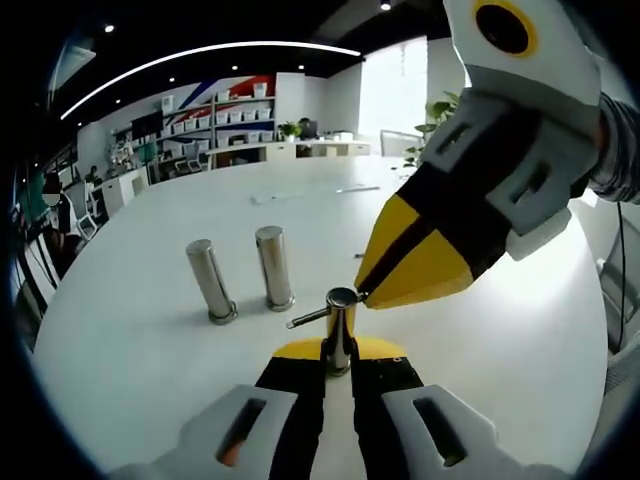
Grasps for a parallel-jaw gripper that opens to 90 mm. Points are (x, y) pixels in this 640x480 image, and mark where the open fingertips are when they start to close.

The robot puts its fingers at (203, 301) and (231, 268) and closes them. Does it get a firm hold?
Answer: Yes

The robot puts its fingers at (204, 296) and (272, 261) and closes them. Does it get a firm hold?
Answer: No

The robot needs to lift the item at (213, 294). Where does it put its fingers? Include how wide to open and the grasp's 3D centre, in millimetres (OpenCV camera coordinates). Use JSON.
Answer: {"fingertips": [[185, 291], [235, 272]], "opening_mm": 42, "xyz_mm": [-89, 27, 133]}

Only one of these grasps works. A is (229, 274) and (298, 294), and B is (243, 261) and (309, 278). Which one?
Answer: B

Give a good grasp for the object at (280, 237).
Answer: [[246, 273], [301, 264]]

